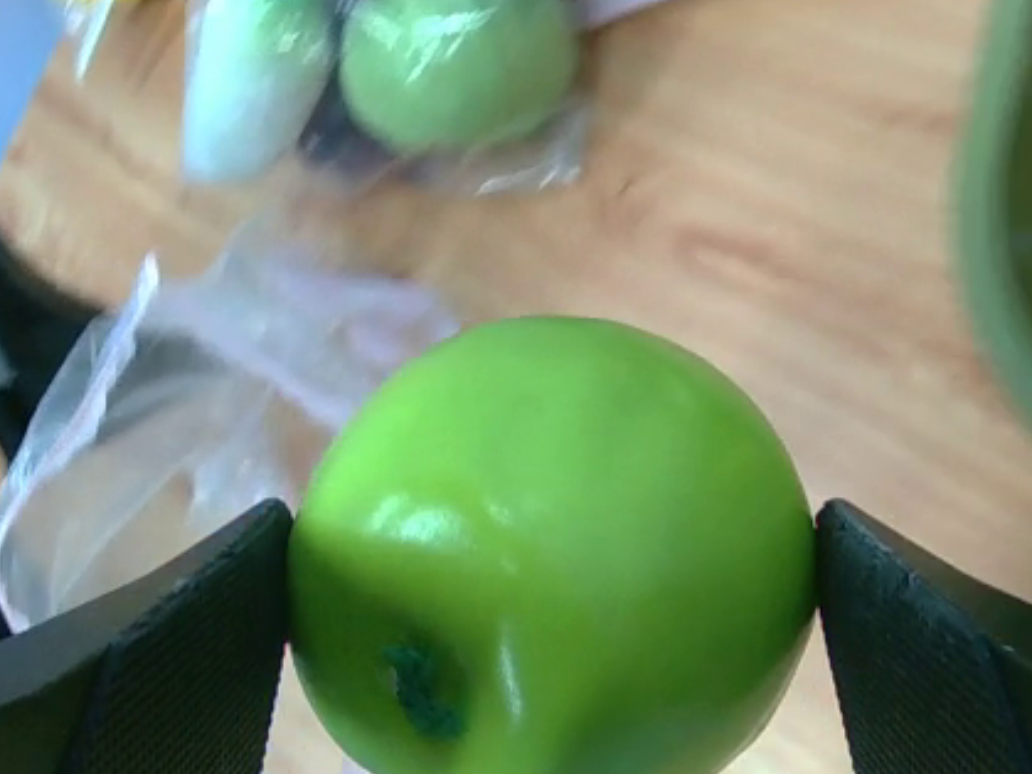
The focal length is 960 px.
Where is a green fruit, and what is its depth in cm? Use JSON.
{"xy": [555, 545], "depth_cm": 12.4}
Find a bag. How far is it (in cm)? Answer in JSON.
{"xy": [385, 28], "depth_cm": 38.4}
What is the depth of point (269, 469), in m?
0.470
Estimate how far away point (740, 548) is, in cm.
13.3
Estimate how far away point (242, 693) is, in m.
0.120
